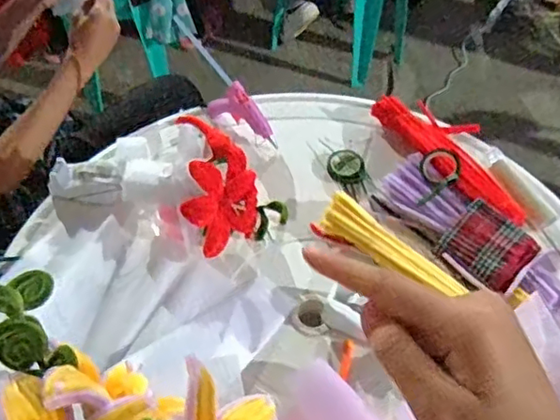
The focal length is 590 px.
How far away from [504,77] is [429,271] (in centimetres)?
149.5

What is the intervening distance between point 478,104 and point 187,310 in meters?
1.581

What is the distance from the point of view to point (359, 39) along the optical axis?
202.5cm

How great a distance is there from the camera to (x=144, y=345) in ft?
2.379

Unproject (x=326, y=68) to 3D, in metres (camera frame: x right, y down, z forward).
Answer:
(0.174, -0.531, 2.214)

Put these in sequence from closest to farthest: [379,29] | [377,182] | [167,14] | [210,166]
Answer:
[210,166] < [377,182] < [167,14] < [379,29]

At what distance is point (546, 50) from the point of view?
2.239 meters

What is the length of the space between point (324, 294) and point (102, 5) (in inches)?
23.92

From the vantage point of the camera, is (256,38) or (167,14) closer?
(167,14)

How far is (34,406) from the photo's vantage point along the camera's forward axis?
30.8cm

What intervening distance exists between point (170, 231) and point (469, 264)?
0.410 m

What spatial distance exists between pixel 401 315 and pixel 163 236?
596 mm

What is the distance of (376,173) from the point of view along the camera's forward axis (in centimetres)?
94.4

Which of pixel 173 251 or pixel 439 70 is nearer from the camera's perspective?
pixel 173 251

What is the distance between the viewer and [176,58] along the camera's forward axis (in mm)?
1827

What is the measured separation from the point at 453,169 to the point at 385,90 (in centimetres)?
137.6

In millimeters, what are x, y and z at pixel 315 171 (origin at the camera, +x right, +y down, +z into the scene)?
(55, -61, 932)

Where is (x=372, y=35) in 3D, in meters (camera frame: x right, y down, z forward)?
(0.318, -0.600, 2.034)

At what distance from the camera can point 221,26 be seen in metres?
2.255

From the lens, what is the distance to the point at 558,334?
0.755 metres

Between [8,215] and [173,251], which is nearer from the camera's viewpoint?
[173,251]

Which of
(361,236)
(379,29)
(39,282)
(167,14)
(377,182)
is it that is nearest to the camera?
(39,282)

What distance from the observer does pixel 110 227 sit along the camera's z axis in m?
0.838
